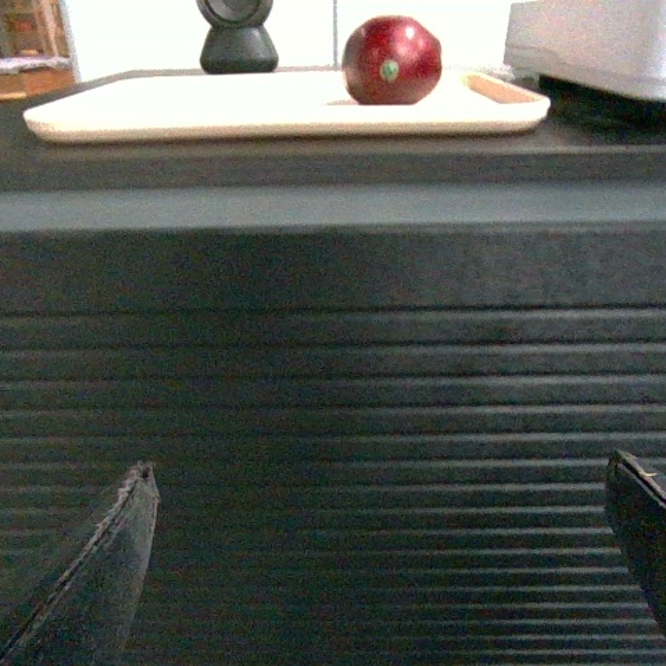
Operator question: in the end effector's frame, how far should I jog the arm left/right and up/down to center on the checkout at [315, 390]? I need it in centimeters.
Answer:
1.5cm left, 12.3cm down
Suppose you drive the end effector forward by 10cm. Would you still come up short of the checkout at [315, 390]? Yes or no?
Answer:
yes
